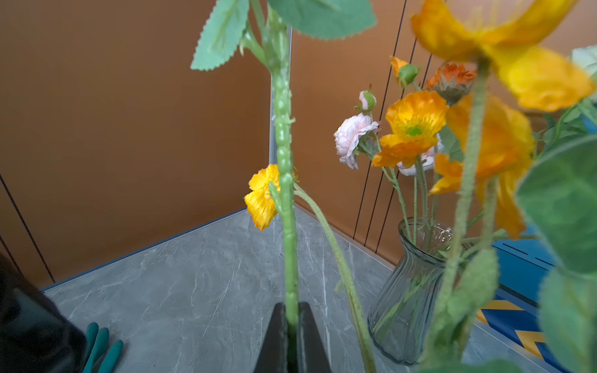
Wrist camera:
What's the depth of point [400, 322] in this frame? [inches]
14.7
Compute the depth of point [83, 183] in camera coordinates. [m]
0.475
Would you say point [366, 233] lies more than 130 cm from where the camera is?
no
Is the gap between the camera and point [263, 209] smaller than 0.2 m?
no
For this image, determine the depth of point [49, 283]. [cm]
49.0
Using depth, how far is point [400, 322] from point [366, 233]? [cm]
29.2
